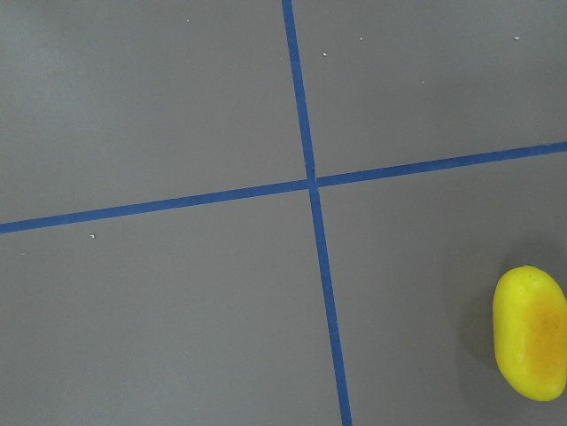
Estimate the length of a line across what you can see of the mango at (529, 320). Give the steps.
Physical size ≈ 11.9 cm
Endpoints: (529, 265), (529, 398)
Size in pixels = 398 - 265 = 133 px
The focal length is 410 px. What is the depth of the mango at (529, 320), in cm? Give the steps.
Depth = focal length · physical size / size in pixels = 410 · 11.9 / 133 = 36.7 cm
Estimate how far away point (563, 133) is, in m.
0.41
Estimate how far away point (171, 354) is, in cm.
42.8
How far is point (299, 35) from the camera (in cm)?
42.6
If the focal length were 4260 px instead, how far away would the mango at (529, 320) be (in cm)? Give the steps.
Depth = focal length · physical size / size in pixels = 4260 · 11.9 / 133 = 381.2 cm
